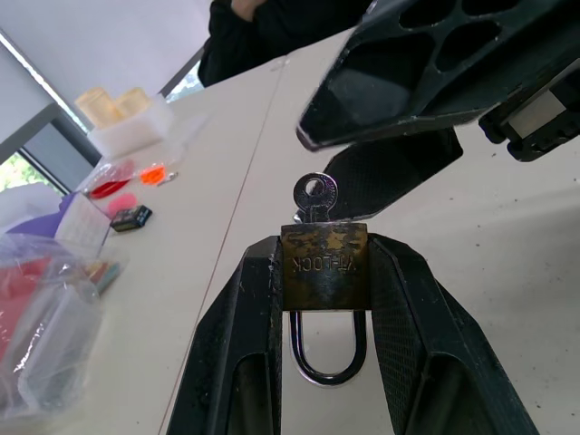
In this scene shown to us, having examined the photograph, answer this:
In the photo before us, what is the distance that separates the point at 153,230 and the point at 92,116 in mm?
318

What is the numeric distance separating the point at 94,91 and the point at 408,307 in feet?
2.172

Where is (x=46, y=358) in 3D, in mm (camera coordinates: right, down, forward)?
(-175, 100, 255)

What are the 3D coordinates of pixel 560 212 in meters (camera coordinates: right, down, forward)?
(0.168, -0.005, 0.219)

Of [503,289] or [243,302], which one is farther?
[503,289]

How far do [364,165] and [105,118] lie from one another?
23.15 inches

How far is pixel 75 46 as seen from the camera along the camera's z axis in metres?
0.879

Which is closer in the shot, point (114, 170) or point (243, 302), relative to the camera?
point (243, 302)

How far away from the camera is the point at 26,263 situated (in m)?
0.308

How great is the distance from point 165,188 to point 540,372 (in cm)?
41.6

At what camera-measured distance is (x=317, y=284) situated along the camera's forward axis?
91 mm

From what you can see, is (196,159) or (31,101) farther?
(31,101)

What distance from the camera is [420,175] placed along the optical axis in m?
0.114

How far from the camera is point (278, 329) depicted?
0.071 metres

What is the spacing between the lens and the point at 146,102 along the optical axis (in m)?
0.581

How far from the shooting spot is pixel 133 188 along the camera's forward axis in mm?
489

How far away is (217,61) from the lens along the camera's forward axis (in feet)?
2.744

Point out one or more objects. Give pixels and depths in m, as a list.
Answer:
- small silver key [314,192]: 0.103 m
- brass padlock [324,266]: 0.092 m
